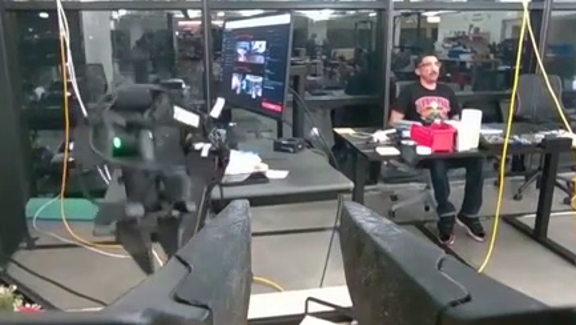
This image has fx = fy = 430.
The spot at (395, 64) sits 13.0 feet from the camera.
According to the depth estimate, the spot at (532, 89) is 12.9 feet from the camera.
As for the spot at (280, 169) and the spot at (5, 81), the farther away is the spot at (5, 81).
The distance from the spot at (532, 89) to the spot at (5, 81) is 14.1 feet.
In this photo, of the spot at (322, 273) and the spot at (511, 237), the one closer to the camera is the spot at (322, 273).
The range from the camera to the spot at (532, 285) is 9.1 feet.
